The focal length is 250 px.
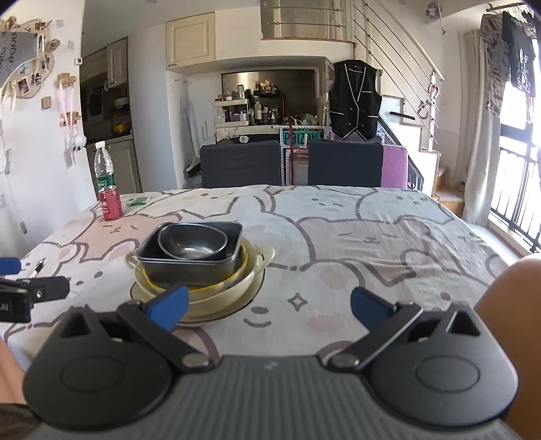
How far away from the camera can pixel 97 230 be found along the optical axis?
1.903 ft

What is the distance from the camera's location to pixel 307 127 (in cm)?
207.2

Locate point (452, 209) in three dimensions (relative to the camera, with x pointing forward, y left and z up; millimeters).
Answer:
(2230, -1981, 220)

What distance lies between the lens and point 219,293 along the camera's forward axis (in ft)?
1.049

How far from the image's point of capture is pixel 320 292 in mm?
364

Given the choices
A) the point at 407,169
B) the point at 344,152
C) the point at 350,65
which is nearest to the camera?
the point at 344,152

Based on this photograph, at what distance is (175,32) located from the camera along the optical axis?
5.388 ft

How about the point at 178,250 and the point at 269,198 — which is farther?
the point at 269,198

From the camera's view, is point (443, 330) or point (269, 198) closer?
point (443, 330)

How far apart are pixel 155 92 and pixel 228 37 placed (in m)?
0.848

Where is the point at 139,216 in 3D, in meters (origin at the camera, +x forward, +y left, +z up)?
(0.649, 0.375, 0.038)

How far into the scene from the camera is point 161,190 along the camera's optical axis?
7.906ft

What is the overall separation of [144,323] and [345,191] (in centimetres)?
76.5

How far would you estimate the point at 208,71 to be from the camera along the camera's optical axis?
86.57 inches

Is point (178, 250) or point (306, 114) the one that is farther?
point (306, 114)

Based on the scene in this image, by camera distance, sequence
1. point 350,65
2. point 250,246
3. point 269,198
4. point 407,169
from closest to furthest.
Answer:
point 250,246, point 269,198, point 350,65, point 407,169

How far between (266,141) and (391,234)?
2.695 ft

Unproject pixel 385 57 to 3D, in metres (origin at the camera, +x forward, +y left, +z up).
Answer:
(1.681, -1.024, 1.534)

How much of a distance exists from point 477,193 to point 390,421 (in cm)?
298.6

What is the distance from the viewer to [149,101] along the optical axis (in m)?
1.979

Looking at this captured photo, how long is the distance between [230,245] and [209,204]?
0.363 meters

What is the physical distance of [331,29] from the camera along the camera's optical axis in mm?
1704

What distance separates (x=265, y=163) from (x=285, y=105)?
146.7 centimetres
